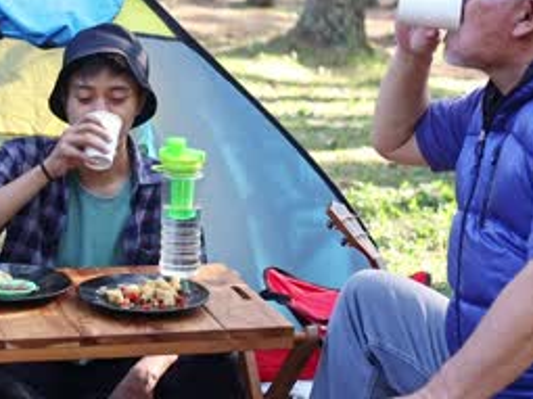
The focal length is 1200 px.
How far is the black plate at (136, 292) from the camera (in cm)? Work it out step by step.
Opposite edges: (77, 294), (209, 294)
Physical size: about 31.6 cm
Apparent size = 209 - 77 = 132 px
Depth = focal length * physical size / apparent size = 1200 * 31.6 / 132 = 287.3 cm
